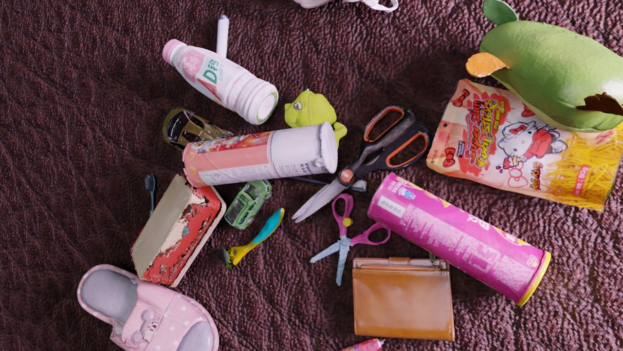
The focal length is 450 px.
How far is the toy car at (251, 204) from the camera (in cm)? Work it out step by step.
Edges: (265, 179), (232, 226)
Physical size ≈ 8.8 cm
Size in the image = √((265 - 232)² + (226 - 179)²) = 57 px
Distance from the camera = focal length × physical size / size in the image = 450 × 8.8 / 57 = 69.5 cm
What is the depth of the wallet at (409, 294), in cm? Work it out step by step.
Edges: (353, 299), (451, 299)
Physical size ≈ 13.1 cm
Size in the image = 451 - 353 = 98 px
Distance from the camera = focal length × physical size / size in the image = 450 × 13.1 / 98 = 60.2 cm
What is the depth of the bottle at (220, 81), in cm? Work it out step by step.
Edges: (164, 44), (274, 110)
Physical size ≈ 20.0 cm
Size in the image = √((274 - 164)² + (110 - 44)²) = 128 px
Distance from the camera = focal length × physical size / size in the image = 450 × 20.0 / 128 = 70.3 cm
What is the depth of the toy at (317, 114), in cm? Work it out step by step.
Edges: (285, 104), (347, 131)
Physical size ≈ 10.0 cm
Size in the image = √((347 - 285)² + (131 - 104)²) = 68 px
Distance from the camera = focal length × physical size / size in the image = 450 × 10.0 / 68 = 66.2 cm
